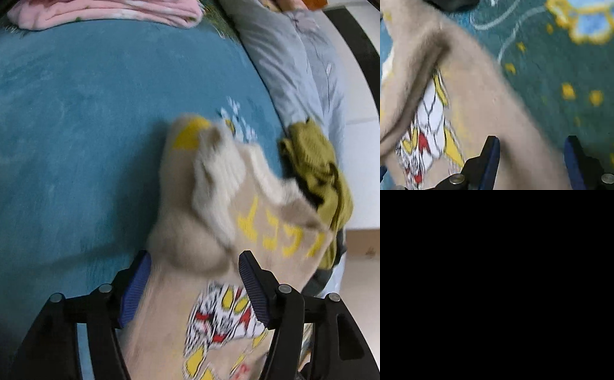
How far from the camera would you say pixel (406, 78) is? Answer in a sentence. The depth is 21.6 cm.
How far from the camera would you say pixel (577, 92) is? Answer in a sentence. The depth is 12.0 cm.
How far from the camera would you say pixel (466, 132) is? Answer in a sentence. The depth is 17.7 cm.
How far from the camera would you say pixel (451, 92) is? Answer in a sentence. The depth is 19.7 cm.
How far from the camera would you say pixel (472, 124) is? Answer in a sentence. The depth is 17.2 cm.
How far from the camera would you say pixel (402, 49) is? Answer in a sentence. The depth is 20.3 cm.
